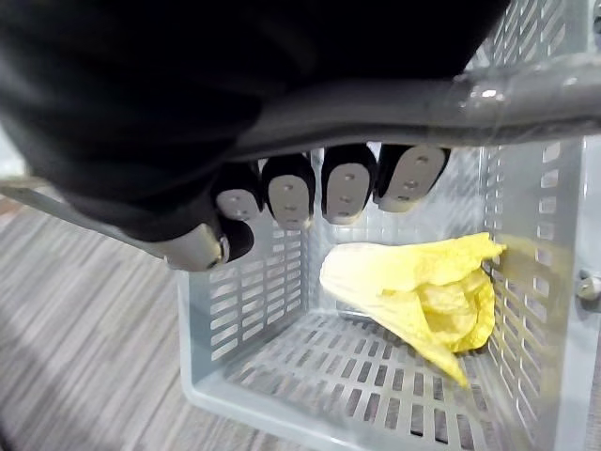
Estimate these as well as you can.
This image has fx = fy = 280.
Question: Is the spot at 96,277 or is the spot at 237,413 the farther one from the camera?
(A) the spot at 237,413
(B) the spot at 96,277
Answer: B

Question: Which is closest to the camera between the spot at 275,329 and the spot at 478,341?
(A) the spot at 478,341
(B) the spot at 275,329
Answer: A

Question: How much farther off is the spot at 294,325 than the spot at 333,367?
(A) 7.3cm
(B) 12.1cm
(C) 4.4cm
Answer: A

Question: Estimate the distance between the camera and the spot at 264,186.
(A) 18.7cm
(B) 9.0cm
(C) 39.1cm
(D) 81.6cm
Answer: B

